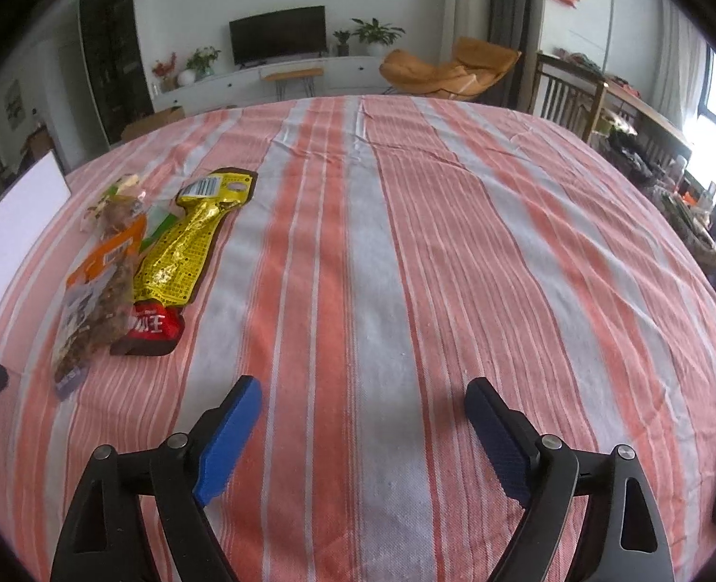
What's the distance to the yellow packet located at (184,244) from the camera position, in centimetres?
16 cm
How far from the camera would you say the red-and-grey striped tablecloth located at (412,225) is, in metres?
0.17 m
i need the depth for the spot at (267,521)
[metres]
0.07 m
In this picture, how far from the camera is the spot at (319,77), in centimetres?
198 cm
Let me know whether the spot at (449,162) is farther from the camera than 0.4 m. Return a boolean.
False
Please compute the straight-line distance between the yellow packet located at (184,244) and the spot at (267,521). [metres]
0.15 m
